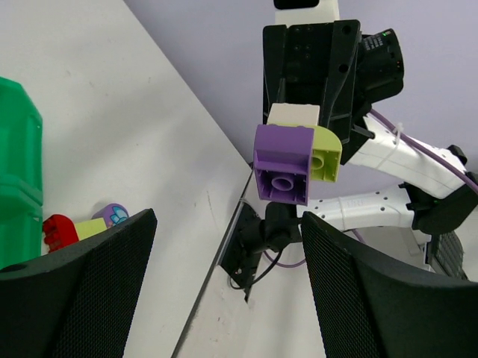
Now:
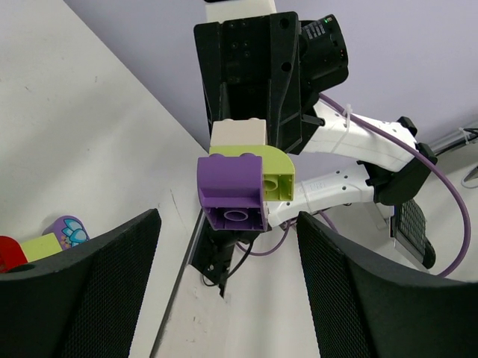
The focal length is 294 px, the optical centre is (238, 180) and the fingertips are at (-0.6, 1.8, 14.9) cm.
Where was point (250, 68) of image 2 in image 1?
[309, 70]
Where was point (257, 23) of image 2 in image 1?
[321, 29]
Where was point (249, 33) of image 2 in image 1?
[312, 37]
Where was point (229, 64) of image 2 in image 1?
[290, 64]
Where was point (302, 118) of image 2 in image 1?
[353, 127]
